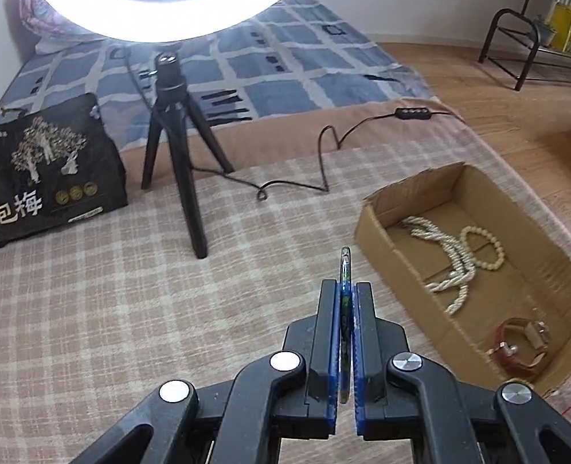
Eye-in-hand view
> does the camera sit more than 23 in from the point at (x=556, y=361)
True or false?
False.
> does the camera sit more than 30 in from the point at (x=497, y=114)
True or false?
True.
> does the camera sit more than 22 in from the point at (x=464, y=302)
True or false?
False.
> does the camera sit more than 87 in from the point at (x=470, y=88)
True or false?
False.
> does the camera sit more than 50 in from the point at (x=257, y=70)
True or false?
False.
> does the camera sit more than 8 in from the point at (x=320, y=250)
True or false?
True.
